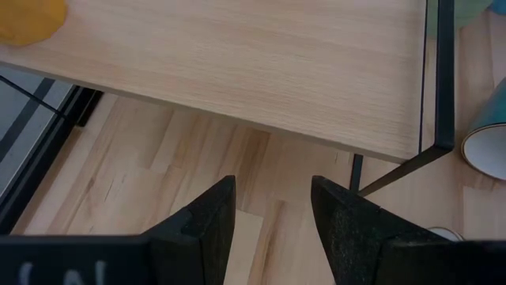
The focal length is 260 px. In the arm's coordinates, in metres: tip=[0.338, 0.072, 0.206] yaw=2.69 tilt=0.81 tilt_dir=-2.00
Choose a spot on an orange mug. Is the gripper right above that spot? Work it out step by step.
Orange mug: pixel (32, 18)
Spot straight below the gripper: (270, 242)
Error right in the image: about -0.202 m
Error up in the image: about 0.164 m
Image right, in the arm's axes = (cos(yaw), sin(yaw)) = (cos(2.69), sin(2.69)) = (-0.900, 0.436)
Image up, in the arm's axes = (-sin(yaw), cos(yaw)) = (-0.436, -0.900)
Move = error right * image right + error up * image up = -0.202 * (-0.900, 0.436) + 0.164 * (-0.436, -0.900) = (0.110, -0.236) m
Goal = tip + move = (0.338, 0.072) + (0.110, -0.236) = (0.448, -0.164) m
Length of the move = sqrt(0.110^2 + (-0.236)^2) = 0.260 m
Lined up (within 0.02 m)? 0.260 >= 0.02, so no
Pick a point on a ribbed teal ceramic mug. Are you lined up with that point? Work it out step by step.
Ribbed teal ceramic mug: pixel (484, 143)
Spot straight below the gripper: (270, 242)
Error right in the image: about 0.261 m
Error up in the image: about 0.104 m
Image right, in the arm's axes = (cos(yaw), sin(yaw)) = (cos(2.69), sin(2.69)) = (-0.900, 0.436)
Image up, in the arm's axes = (-sin(yaw), cos(yaw)) = (-0.436, -0.900)
Move = error right * image right + error up * image up = 0.261 * (-0.900, 0.436) + 0.104 * (-0.436, -0.900) = (-0.280, 0.020) m
Goal = tip + move = (0.338, 0.072) + (-0.280, 0.020) = (0.058, 0.092) m
Length of the move = sqrt((-0.280)^2 + 0.020^2) = 0.281 m
Lined up (within 0.02 m)? 0.281 >= 0.02, so no
